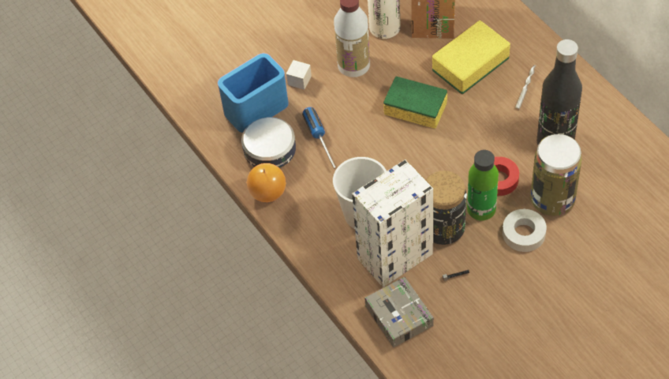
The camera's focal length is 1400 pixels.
Distance from the bottle at (x=483, y=186) to the box at (x=399, y=312)?
=> 0.7 feet
what depth is the bottle at (x=483, y=186) at
=> 6.8 feet
the camera and the box at (x=399, y=312) less than 4 feet apart?
=> no
What's the range from the camera to the spot at pixel (x=391, y=100)?
=> 7.4 feet
Give an estimate of the distance between the spot at pixel (x=390, y=311) and the spot at pixel (x=373, y=32).
=> 1.8 feet
between the spot at pixel (x=373, y=32) and the spot at pixel (x=208, y=255) which is further from camera
=> the spot at pixel (x=208, y=255)
